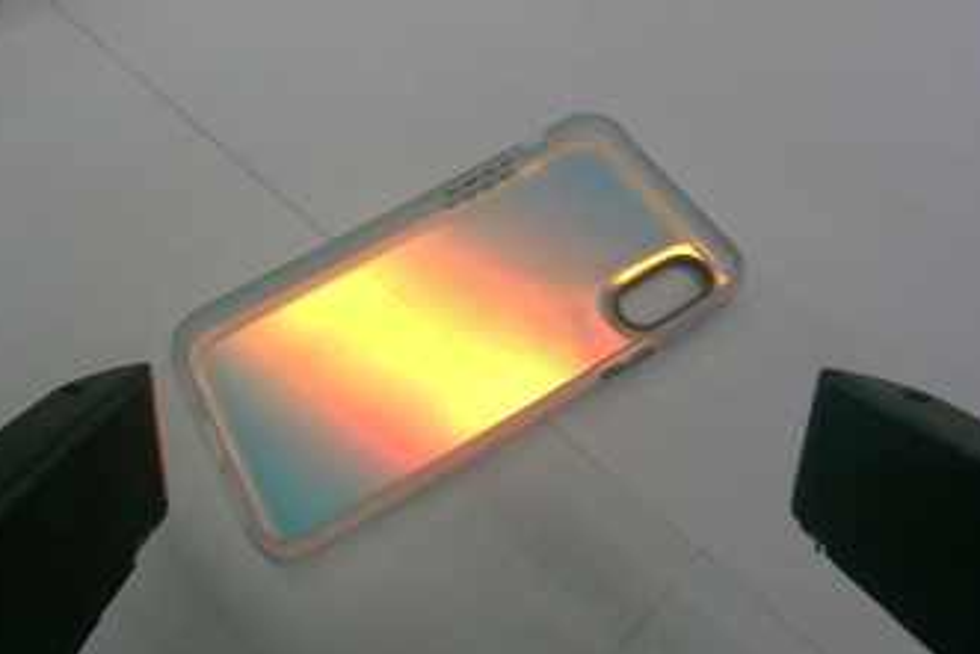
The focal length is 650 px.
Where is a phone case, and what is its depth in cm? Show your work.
Position in the image: (383, 356)
Edges: (213, 450), (692, 203)
Span in pixels = √((692 - 213)² + (450 - 203)²) = 539 px
Actual span ≈ 15.5 cm
Distance = focal length × actual span / span in pixels = 650 × 15.5 / 539 = 18.7 cm
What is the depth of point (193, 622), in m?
0.160
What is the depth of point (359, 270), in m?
0.192
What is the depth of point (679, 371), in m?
0.172
